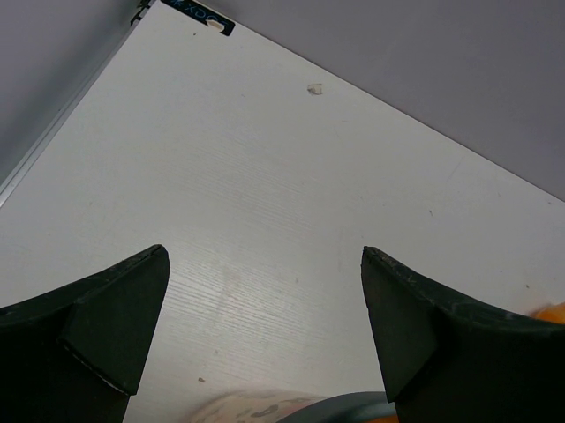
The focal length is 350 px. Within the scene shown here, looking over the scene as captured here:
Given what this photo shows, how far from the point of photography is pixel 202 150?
0.45 metres

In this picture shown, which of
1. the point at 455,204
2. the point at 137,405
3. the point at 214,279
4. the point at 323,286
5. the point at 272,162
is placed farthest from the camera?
the point at 455,204

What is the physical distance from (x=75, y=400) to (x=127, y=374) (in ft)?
0.09

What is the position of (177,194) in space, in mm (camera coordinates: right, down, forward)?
(-118, -24, 413)

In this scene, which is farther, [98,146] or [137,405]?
[98,146]

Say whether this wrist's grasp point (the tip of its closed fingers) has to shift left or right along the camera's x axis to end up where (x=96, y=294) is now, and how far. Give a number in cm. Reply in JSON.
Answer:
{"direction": "left", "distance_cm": 4.2}

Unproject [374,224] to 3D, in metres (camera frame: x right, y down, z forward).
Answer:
(0.142, 0.014, 0.496)

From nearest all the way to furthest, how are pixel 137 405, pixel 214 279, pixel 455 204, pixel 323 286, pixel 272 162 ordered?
pixel 137 405 < pixel 214 279 < pixel 323 286 < pixel 272 162 < pixel 455 204

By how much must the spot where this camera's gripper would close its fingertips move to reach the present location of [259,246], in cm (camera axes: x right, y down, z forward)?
(-1.5, 2.2, 27.6)

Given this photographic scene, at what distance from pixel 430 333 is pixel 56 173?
410 mm

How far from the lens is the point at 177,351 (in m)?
0.35

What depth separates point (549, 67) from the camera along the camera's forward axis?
468mm

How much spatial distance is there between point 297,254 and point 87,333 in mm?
361

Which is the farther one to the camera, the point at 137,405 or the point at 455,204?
the point at 455,204

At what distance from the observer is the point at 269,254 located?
426 millimetres

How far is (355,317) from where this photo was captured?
435 millimetres

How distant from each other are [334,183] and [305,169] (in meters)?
0.05

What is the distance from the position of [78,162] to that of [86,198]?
0.148 feet

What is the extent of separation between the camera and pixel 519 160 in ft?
2.03

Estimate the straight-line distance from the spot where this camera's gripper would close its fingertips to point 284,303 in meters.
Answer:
0.28

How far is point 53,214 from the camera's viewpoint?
0.36m

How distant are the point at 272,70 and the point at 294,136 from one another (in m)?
0.12

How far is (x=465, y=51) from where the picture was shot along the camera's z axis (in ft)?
1.58

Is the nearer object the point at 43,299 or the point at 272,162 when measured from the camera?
the point at 43,299

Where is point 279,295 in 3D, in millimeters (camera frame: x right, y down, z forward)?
(4, 96, 412)

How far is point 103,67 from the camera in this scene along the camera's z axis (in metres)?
0.44

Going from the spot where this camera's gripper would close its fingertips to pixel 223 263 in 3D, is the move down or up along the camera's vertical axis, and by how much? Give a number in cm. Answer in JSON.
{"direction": "down", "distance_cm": 3.9}
